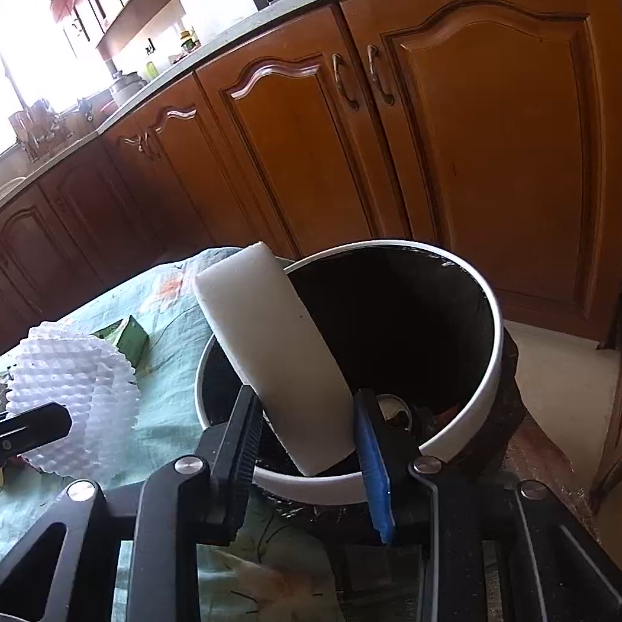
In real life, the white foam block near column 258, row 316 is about 83 millimeters long.
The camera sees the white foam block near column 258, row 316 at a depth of 123 millimeters.
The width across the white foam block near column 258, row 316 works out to 31 millimeters.
